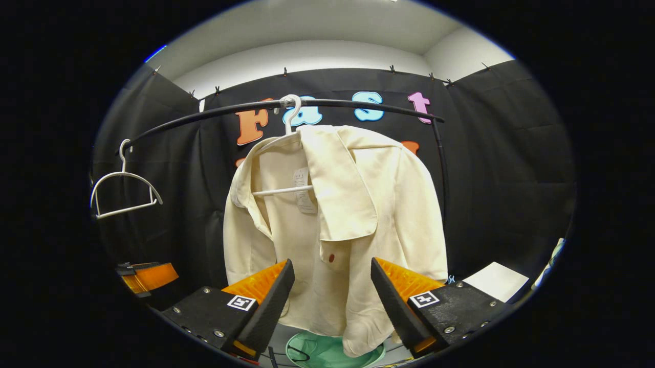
**Question:** I want the depth gap: how far behind the black rail at (327, 103) is pixel (356, 87)?
**Answer:** 24.0 in

**Question:** Who's farther from the camera here, pixel (431, 239) or pixel (235, 142)?
**Answer:** Pixel (235, 142)

**Question:** How far does pixel (213, 181) lie from the point of view of this shot?
**Answer:** 34.4 in

**Question:** hey which is further back, pixel (347, 116) or pixel (379, 171)
**Answer:** Pixel (347, 116)

**Question:** Estimate the distance from the camera to pixel (425, 177).
**Answer:** 6.9 in

**Question:** how far is pixel (356, 87) from the black rail at (327, 103) in real life
**Answer:** 33.9 in

**Question:** Pixel (425, 177) is how far from pixel (379, 171)?
**Answer:** 2.3 in

